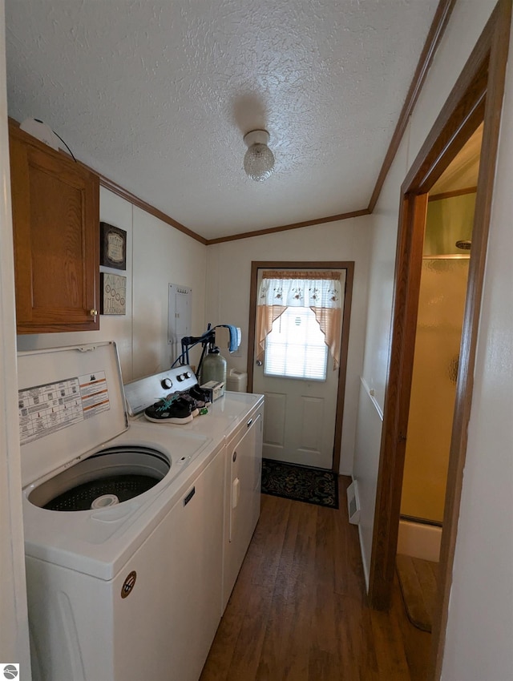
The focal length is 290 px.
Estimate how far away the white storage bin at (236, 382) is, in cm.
276.4
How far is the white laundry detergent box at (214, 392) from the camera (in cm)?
189.8
